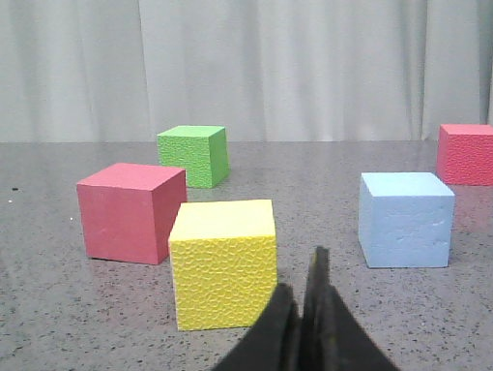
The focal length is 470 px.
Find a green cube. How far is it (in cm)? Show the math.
Position in the image: (196, 149)
Edge pixels: (159, 156), (227, 156)
Size in the image = 227 - 159 = 68 px
Actual size: about 8.0 cm
Distance = focal length * actual size / size in the image = 470 * 8.0 / 68 = 55.3 cm
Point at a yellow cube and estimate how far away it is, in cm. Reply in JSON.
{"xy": [222, 241], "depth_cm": 26.7}
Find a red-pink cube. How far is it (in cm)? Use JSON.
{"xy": [130, 202], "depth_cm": 34.9}
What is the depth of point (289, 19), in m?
0.717
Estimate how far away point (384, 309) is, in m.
0.307
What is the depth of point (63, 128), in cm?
76.9
